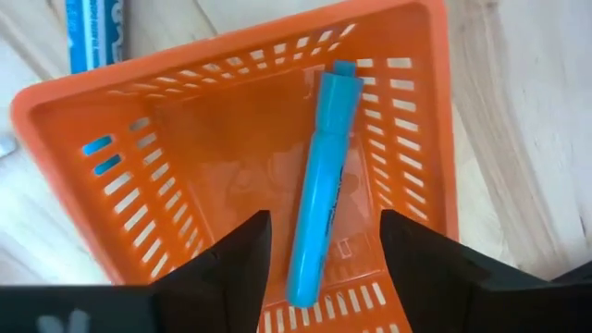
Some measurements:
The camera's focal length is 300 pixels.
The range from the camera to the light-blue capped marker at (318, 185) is 130 mm.
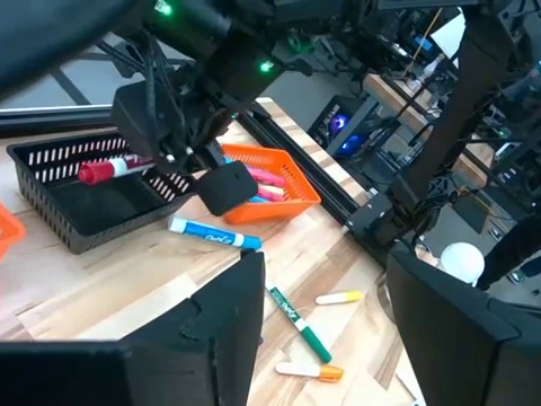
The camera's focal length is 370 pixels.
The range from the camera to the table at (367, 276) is 580 mm.
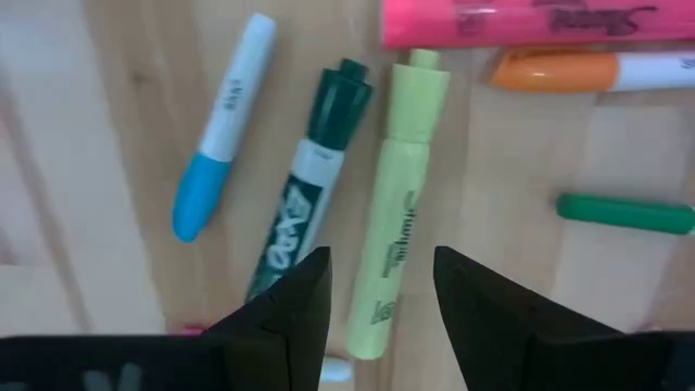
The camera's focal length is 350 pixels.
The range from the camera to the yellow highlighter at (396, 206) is 124 mm.
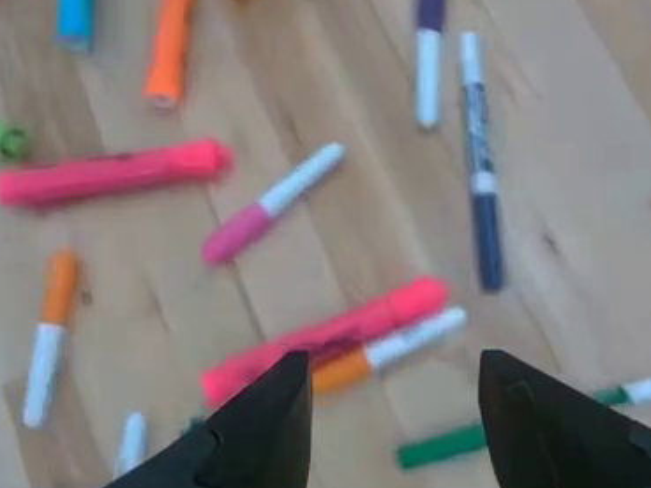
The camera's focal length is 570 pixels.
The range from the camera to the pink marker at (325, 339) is 262 mm.
